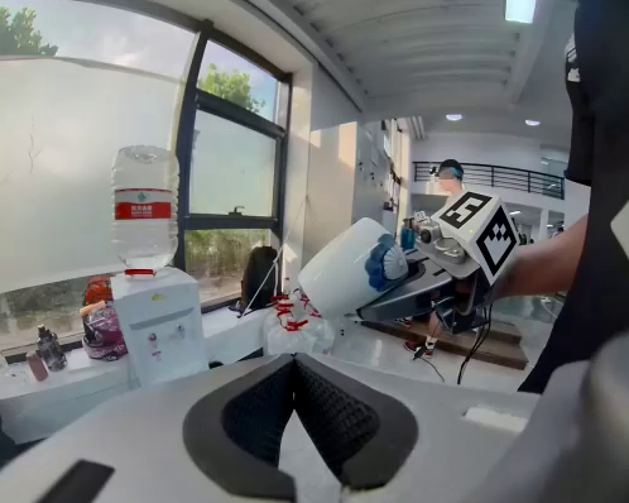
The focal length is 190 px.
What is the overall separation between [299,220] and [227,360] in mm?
1261

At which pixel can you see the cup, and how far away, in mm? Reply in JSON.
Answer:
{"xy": [344, 269], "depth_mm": 174}

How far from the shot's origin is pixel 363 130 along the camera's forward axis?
1.406 metres

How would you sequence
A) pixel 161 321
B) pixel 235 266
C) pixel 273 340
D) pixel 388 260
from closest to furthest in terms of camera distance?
pixel 388 260 < pixel 161 321 < pixel 273 340 < pixel 235 266

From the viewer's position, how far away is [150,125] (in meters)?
0.790

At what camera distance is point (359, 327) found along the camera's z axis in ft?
6.555

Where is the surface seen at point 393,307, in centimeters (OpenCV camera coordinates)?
(8.2, 5.8, 18.8)

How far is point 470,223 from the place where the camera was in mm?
166

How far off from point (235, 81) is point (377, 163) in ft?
4.899

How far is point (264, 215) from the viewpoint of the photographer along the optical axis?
5.535ft

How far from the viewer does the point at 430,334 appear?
1738 mm

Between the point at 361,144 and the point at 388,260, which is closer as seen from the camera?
the point at 388,260

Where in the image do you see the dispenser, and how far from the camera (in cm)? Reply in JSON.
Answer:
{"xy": [155, 324], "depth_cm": 52.7}

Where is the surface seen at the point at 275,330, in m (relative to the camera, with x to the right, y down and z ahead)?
(-0.237, 0.498, 1.124)

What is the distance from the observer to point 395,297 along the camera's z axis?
0.187m

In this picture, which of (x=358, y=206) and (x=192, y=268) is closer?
(x=192, y=268)

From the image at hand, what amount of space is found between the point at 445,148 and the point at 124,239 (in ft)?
27.519

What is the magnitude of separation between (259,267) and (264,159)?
3.137 ft

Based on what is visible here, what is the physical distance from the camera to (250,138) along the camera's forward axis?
140.0 cm
